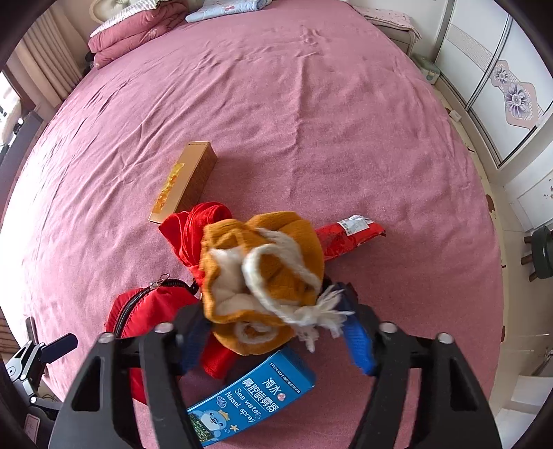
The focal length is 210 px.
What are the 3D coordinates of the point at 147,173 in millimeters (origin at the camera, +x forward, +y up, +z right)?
(296, 97, -212)

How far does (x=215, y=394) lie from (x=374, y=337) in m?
0.16

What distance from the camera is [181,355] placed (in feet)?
0.22

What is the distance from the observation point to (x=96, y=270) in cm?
24.3

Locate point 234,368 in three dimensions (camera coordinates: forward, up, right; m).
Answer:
(0.193, -0.147, -0.044)

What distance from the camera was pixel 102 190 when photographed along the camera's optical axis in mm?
295

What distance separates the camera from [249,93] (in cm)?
33.1

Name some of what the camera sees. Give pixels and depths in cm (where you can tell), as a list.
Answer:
- tufted pale headboard (114,5)
- folded pink quilt (125,34)
- large bed (311,114): 29.7 cm
- light blue folded blanket (227,7)

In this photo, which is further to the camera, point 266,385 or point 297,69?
point 297,69

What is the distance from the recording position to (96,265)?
24.5cm

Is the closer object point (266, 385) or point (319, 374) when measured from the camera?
point (266, 385)

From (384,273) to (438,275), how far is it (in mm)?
84

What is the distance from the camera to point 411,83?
0.33 m

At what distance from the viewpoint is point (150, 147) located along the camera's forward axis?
0.31m

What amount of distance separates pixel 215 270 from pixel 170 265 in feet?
0.56

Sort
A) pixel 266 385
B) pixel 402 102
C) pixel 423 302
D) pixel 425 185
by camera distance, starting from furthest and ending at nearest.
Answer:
pixel 402 102
pixel 425 185
pixel 423 302
pixel 266 385

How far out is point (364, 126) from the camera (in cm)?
28.5

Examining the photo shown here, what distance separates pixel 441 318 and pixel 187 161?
0.38 meters
